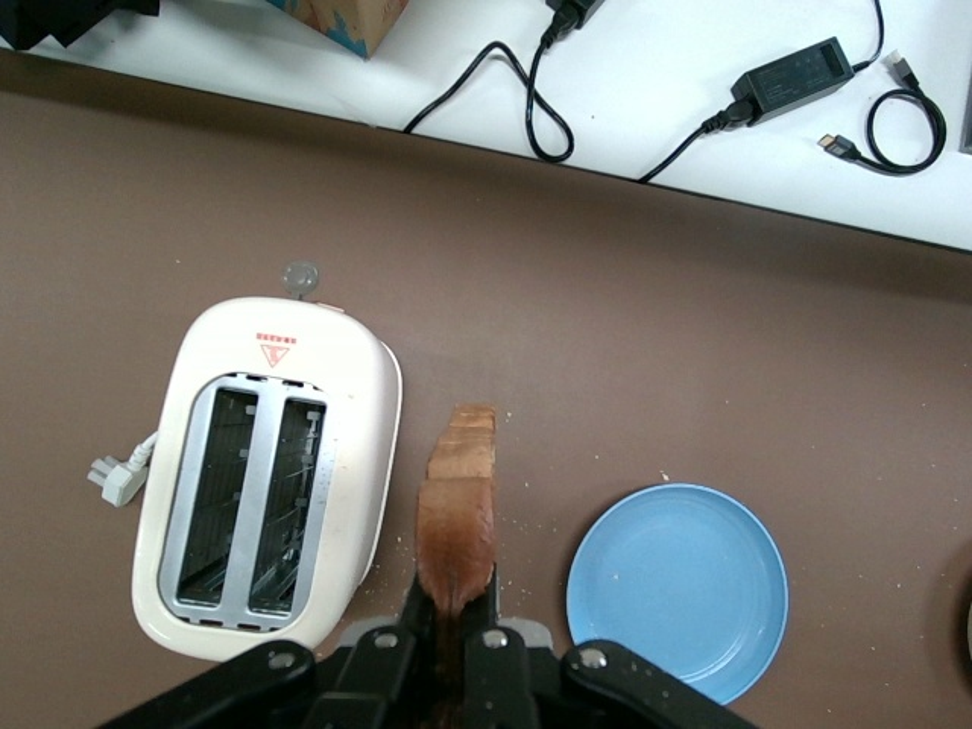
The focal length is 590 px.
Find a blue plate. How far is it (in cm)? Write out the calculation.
Position in the image: (676, 573)
Endpoints: (583, 540), (784, 624)
Span in pixels = sqrt((784 - 583)^2 + (624 - 540)^2) = 218 px
True span: about 19.5 cm
Distance from the camera = focal length * true span / span in pixels = 590 * 19.5 / 218 = 52.8 cm
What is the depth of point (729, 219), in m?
0.568
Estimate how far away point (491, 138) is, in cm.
55.8
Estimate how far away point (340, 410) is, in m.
0.356
